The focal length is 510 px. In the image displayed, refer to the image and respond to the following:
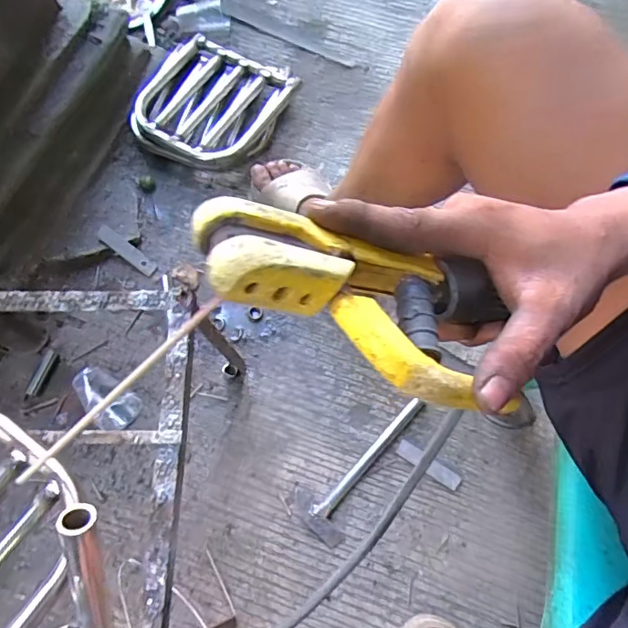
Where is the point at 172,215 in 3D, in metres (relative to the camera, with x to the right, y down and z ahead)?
(-0.255, -0.177, 0.927)

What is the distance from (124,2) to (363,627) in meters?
1.240

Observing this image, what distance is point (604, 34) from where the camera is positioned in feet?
1.149

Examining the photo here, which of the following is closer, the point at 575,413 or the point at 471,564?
the point at 575,413

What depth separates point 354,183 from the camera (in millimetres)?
603

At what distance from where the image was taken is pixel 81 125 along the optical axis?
0.892 m

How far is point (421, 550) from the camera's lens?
726 mm

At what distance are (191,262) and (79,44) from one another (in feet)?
1.328

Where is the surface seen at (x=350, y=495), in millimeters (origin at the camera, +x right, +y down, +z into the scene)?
(53, 265, 751)

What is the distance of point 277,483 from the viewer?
0.768 m

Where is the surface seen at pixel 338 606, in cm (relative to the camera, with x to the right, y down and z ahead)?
(3.3, 40.2, 70.6)

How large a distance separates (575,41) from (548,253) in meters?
0.188

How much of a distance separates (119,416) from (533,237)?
2.296ft

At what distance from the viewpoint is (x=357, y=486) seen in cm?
75.4

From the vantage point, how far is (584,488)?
48.5cm

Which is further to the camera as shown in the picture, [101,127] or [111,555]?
[101,127]

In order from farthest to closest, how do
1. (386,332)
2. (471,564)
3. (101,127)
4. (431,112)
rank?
1. (101,127)
2. (471,564)
3. (431,112)
4. (386,332)

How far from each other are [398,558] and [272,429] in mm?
259

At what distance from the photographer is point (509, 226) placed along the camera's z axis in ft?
0.845

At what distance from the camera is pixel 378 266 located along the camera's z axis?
242 millimetres

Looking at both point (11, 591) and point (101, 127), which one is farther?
point (101, 127)

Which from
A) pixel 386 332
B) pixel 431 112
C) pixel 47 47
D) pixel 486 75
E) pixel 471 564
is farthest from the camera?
pixel 47 47

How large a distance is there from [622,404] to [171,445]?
39.6cm
